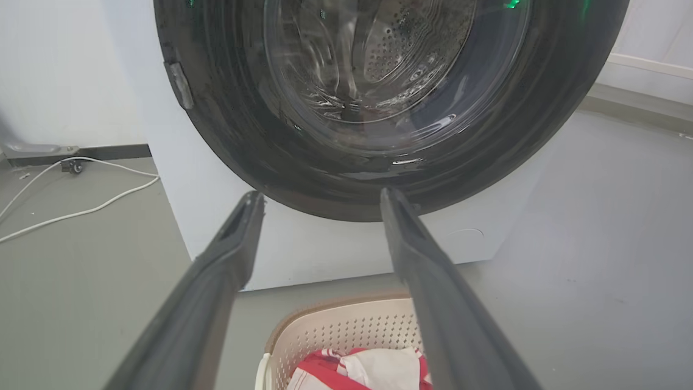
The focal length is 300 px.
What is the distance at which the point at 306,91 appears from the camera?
1.245 feet

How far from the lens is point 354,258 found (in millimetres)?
578

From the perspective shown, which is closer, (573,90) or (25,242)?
(573,90)

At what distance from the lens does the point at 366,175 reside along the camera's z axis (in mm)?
423

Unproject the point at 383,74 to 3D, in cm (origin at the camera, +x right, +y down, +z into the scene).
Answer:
(5.2, -16.6, 40.8)

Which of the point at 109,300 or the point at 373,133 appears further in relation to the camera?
the point at 109,300

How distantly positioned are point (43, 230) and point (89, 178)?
0.766 ft

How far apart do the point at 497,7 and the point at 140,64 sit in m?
0.404

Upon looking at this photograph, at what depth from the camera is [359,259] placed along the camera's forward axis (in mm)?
584

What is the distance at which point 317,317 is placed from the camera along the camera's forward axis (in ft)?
1.421

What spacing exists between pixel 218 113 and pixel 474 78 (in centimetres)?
32.2

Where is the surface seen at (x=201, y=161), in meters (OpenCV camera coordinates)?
(-0.189, -0.044, 0.379)

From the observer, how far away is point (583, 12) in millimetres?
312

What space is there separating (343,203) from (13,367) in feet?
2.120

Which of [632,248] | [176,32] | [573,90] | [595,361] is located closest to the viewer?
[176,32]

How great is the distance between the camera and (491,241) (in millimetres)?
634

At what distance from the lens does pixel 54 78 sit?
79.3 centimetres

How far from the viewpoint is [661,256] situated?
2.355ft

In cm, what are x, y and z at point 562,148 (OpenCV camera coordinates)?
(75.8, -16.2, 106.2)

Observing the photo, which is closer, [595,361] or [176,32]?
[176,32]

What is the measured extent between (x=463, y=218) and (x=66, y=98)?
115.8 cm

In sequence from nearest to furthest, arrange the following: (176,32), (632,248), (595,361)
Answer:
(176,32), (595,361), (632,248)

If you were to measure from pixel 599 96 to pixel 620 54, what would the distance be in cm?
18.1
